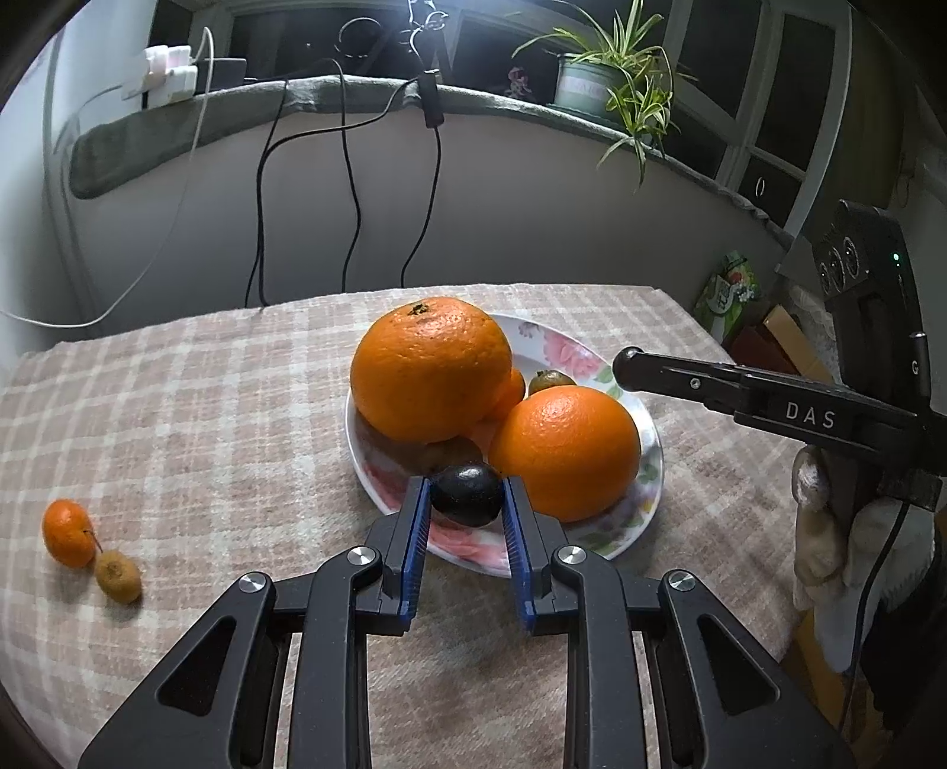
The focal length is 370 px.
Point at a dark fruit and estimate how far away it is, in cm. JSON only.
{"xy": [466, 494], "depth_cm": 11.2}
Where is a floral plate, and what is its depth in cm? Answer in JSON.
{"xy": [643, 414], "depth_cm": 21.4}
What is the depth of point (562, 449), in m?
0.144
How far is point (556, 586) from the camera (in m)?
0.074
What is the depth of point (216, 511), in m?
0.150
